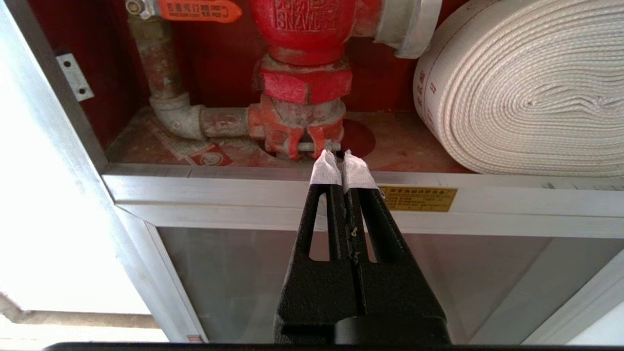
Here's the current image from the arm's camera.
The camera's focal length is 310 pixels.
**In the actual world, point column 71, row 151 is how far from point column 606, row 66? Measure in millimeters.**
487 millimeters

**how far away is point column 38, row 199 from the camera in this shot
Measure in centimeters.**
63.9 centimeters

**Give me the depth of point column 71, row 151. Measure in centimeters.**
28.7 centimeters

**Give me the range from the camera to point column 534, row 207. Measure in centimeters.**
32.3 centimeters

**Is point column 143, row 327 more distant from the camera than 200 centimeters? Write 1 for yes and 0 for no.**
0

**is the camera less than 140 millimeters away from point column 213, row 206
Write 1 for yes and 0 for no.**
0

